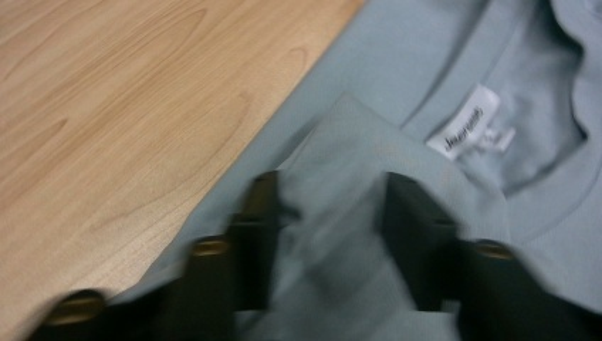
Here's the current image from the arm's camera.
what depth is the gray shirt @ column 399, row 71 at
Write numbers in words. Sixteen centimetres.
